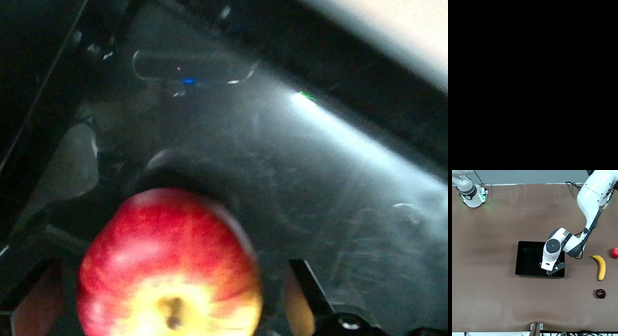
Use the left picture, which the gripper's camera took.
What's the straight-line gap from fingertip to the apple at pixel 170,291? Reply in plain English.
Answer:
Straight-line range from the fingertips to the apple at pixel 170,291: 0.035 m.
